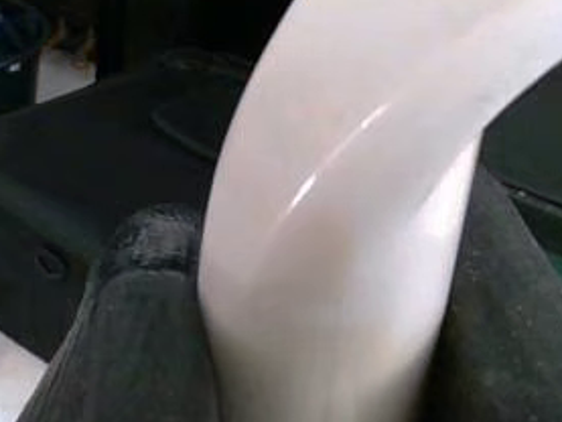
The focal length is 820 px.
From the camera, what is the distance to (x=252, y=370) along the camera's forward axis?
0.066 metres

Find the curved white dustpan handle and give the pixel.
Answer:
[376, 183]

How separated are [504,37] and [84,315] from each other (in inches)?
1.71

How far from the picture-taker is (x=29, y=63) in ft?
3.610

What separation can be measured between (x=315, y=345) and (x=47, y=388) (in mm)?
22

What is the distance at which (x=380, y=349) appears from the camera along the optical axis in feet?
0.212

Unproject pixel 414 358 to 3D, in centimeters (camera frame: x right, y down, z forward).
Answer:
(1.1, 1.2, 6.8)

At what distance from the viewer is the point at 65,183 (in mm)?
898

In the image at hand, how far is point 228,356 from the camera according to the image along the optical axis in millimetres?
66

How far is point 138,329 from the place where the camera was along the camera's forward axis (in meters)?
0.063

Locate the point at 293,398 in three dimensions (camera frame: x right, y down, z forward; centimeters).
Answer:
(0.1, 1.5, 6.7)

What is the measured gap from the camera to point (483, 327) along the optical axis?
0.066 metres

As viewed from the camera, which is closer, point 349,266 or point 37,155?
point 349,266

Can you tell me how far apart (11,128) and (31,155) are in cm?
6.2

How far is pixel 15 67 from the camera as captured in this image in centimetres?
107.3

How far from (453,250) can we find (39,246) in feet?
2.847

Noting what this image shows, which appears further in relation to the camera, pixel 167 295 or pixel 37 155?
pixel 37 155
